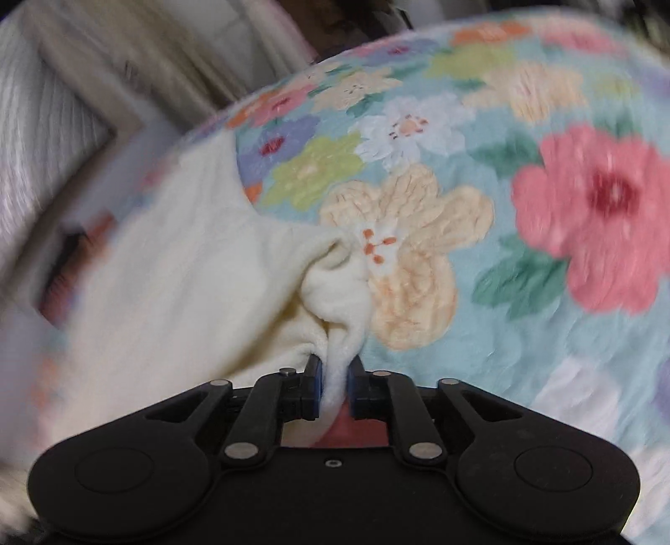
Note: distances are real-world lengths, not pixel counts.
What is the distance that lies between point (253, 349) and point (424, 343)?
0.300 feet

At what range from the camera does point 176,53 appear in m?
0.953

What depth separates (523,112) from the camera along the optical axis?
203mm

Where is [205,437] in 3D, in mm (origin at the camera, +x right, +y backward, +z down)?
(-30, -66, 35)

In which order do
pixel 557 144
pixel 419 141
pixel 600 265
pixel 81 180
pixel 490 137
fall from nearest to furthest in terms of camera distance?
pixel 600 265
pixel 557 144
pixel 490 137
pixel 419 141
pixel 81 180

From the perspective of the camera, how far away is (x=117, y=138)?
1.045 metres

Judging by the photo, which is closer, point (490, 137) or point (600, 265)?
point (600, 265)

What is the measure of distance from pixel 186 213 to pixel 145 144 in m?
1.194

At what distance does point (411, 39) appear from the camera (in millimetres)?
471

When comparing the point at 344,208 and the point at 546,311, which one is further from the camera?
the point at 344,208

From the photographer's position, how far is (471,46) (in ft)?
1.097

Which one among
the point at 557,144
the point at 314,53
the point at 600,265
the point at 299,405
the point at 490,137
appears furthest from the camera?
the point at 314,53

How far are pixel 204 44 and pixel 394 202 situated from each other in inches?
60.30

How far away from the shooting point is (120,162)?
1.083 m

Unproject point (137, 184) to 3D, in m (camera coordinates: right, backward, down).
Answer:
(-0.879, -1.166, -0.489)

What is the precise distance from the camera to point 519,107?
21.0cm

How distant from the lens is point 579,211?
0.142m

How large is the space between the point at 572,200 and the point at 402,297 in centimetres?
13.0

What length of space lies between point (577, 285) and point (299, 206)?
235 mm

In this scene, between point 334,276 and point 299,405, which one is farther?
point 334,276

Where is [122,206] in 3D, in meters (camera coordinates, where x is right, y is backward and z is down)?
(-0.913, -1.114, -0.374)

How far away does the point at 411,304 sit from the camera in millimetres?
172

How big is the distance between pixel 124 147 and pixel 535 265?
1553mm
